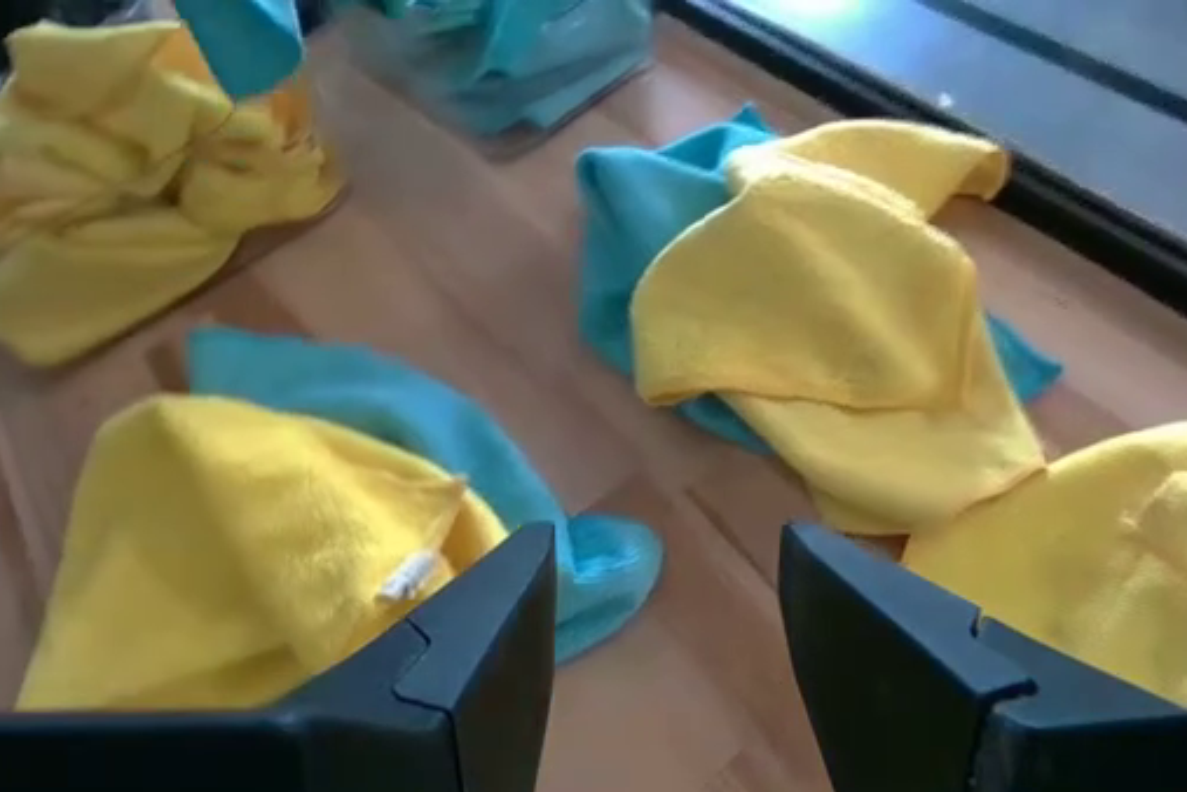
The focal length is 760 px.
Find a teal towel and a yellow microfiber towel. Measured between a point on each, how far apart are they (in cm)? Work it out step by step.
Teal towel: at (647, 188), depth ≈ 35.8 cm
Yellow microfiber towel: at (808, 308), depth ≈ 31.3 cm
Difference in the image plane ≈ 9.0 cm
Depth difference = 35.8 − 31.3 = 4.5 cm
Straight-line distance = √(difference in the image plane² + depth difference²) = √(9.0² + 4.5²) = 10.1 cm
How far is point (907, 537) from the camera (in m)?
0.31
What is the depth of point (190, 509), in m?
0.31
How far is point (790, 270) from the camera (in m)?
0.31
